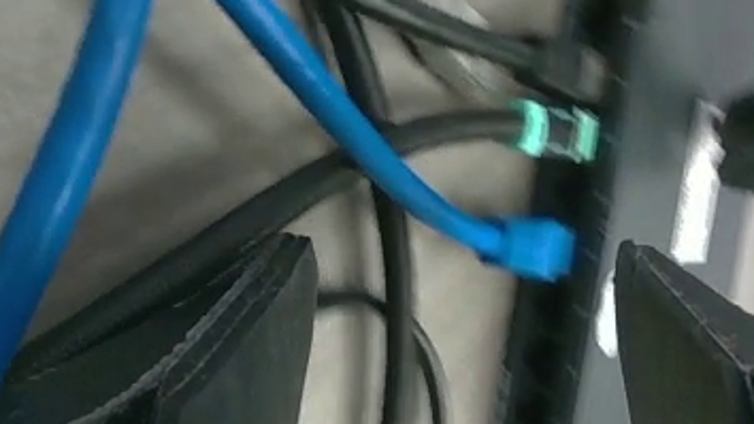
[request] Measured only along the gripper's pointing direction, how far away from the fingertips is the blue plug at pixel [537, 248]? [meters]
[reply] 0.023 m
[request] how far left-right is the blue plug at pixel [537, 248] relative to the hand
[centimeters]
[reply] 1.6 cm right
